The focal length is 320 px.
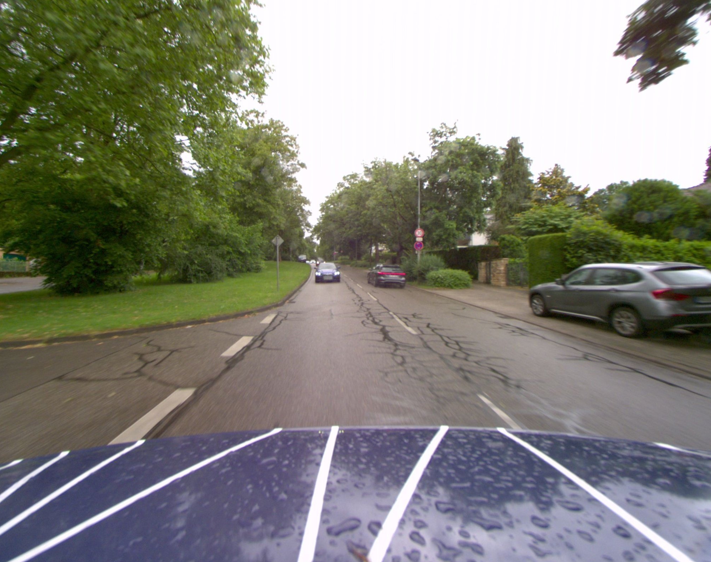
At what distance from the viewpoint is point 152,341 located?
6.99 m

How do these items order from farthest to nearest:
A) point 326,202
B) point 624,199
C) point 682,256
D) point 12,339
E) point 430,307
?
point 326,202 > point 624,199 > point 682,256 > point 430,307 > point 12,339

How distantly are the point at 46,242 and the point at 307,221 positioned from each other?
41.6m

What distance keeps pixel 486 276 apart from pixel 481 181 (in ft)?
23.0

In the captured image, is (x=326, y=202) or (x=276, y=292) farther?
(x=326, y=202)

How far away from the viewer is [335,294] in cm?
1608

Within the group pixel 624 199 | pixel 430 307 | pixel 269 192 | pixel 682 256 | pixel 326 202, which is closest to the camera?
pixel 430 307

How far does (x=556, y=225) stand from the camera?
1827cm

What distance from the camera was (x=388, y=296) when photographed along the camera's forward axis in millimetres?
15296

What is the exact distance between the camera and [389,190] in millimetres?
22728

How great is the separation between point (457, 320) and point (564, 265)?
751cm

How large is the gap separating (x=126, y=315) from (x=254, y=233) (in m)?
19.4

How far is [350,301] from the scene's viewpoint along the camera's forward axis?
43.3 ft

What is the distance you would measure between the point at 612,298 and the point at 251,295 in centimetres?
1215

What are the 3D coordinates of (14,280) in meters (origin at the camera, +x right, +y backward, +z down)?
(-29.35, -25.95, -0.04)

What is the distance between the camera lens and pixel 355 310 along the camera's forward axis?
1076cm

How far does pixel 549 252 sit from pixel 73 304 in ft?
62.7

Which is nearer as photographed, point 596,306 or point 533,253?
point 596,306

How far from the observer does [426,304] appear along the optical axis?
42.0ft

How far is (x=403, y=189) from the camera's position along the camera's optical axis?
2237 cm

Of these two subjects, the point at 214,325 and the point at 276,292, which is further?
the point at 276,292

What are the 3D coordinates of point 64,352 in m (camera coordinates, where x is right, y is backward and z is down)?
(-5.88, -6.23, 1.43)

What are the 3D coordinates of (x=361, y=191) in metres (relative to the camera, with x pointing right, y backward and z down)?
(0.49, -33.99, -9.56)
